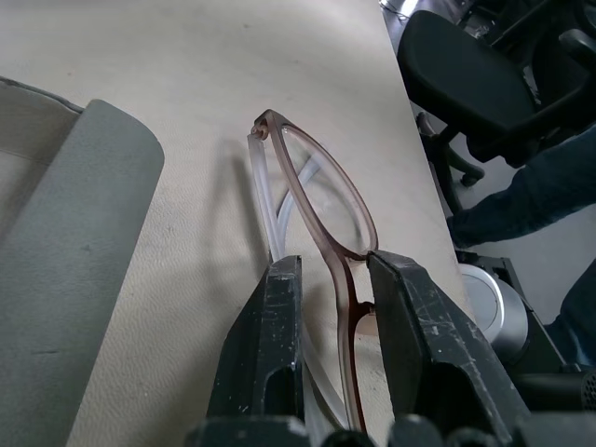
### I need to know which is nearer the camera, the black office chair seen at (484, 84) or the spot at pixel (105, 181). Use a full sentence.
Of the two, the black office chair seen at (484, 84) and the spot at pixel (105, 181), the one nearest the camera is the spot at pixel (105, 181).

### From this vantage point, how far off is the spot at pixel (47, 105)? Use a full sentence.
The camera depth at the spot at pixel (47, 105) is 9.4 cm.

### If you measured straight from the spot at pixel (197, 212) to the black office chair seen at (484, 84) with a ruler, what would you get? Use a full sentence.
The real-world distance between the spot at pixel (197, 212) and the black office chair seen at (484, 84) is approximately 99.0 cm.

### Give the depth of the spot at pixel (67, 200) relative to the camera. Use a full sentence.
Measured from the camera, the spot at pixel (67, 200) is 7.7 cm away.

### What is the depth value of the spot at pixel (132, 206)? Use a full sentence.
The image puts the spot at pixel (132, 206) at a depth of 8.7 cm.

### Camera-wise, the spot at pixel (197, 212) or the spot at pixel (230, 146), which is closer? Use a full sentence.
Comparing how far the spot at pixel (197, 212) and the spot at pixel (230, 146) are from the camera, the nearer is the spot at pixel (197, 212).

